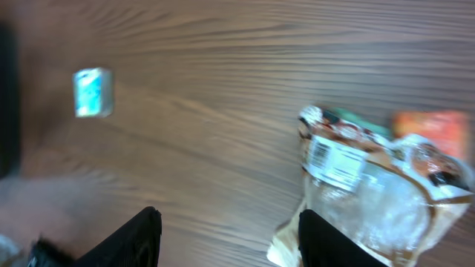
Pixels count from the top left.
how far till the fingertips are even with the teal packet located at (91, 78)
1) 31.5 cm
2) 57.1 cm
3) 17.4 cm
1
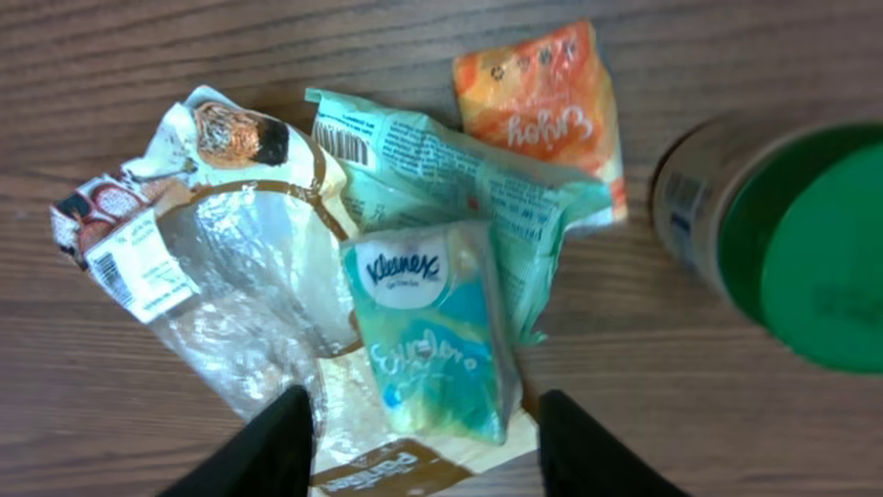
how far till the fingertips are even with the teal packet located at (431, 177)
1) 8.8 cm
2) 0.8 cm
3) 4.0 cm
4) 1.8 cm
1
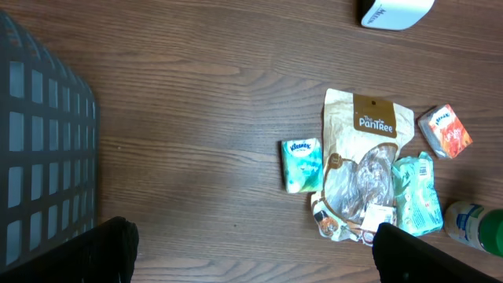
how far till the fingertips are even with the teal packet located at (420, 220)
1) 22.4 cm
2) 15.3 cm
1
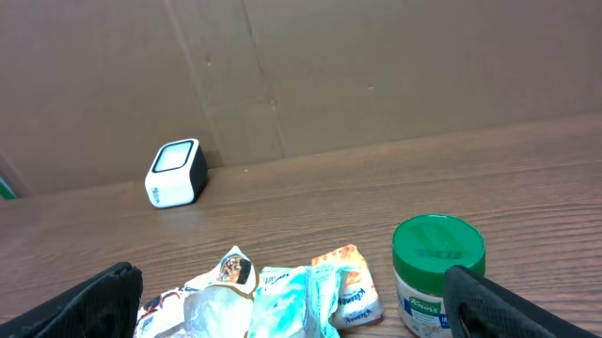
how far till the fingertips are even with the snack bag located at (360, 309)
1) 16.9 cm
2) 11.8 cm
2
